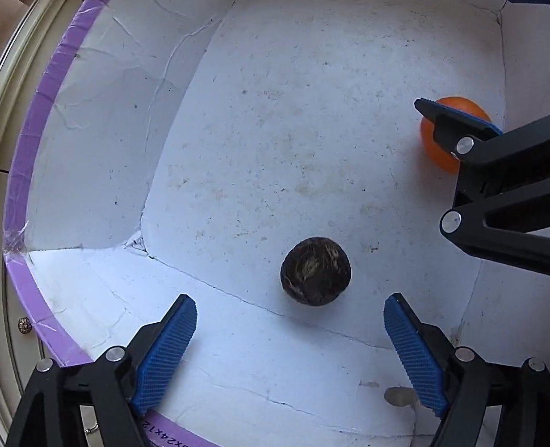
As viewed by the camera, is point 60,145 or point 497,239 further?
point 60,145

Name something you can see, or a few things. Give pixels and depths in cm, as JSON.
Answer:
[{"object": "dark brown round fruit", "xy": [315, 271], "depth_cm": 13.5}]

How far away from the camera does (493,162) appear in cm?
6.2

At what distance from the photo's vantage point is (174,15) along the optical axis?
0.150m

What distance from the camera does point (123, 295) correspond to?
134mm

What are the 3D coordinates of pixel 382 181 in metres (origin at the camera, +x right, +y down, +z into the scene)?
(0.064, -0.025, 0.154)

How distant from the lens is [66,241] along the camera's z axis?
0.429ft

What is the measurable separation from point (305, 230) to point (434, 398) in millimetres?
119

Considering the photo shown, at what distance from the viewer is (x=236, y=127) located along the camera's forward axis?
0.181 meters

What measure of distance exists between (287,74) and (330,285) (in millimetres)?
143

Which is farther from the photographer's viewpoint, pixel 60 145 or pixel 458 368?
pixel 60 145

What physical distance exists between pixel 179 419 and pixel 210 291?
0.343 feet

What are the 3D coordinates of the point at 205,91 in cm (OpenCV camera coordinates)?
(-5.5, -10.1, 19.0)

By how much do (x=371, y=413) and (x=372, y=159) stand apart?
0.138 m

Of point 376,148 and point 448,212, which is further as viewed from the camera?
point 376,148

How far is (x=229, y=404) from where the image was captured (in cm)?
8.7

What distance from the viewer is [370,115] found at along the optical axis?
15.8 cm

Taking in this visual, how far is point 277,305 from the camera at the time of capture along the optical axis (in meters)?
0.167
